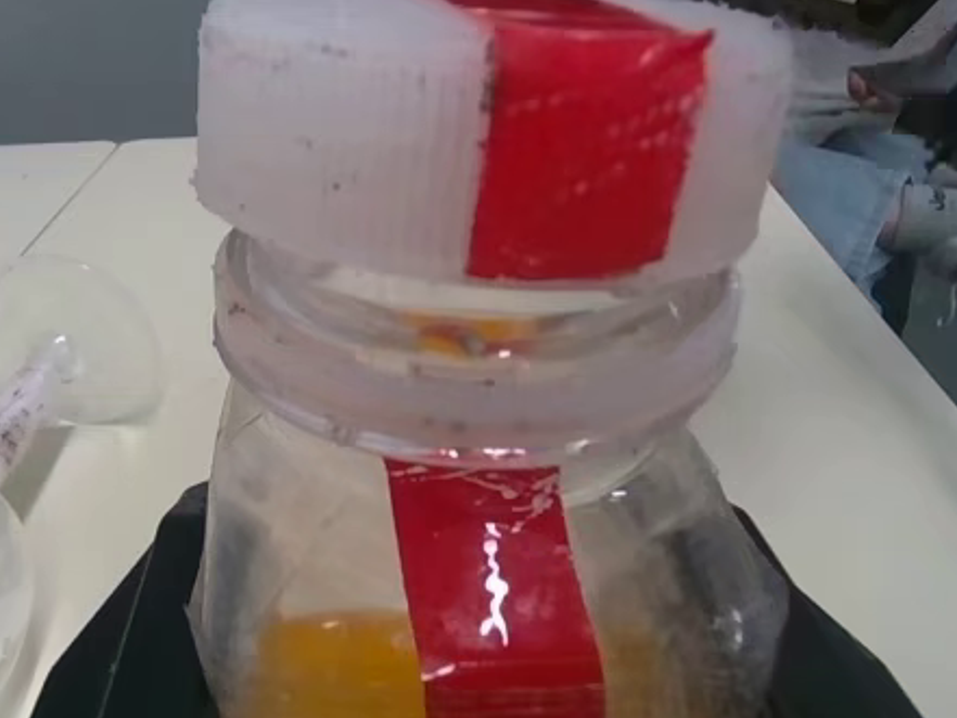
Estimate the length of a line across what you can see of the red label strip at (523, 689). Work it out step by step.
Real size ≈ 1.2 cm
Edges: (426, 701), (603, 680)
Size in the image = √((603 − 426)² + (701 − 680)²) = 178 px
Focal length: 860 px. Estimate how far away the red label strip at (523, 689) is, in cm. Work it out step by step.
Distance from the camera = focal length × real size / size in the image = 860 × 1.2 / 178 = 5.8 cm
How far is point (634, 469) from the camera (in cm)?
6.4
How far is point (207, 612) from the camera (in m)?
0.07
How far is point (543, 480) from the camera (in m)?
0.06
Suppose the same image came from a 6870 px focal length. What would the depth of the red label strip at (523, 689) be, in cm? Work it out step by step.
Distance from the camera = focal length × real size / size in the image = 6870 × 1.2 / 178 = 46.3 cm
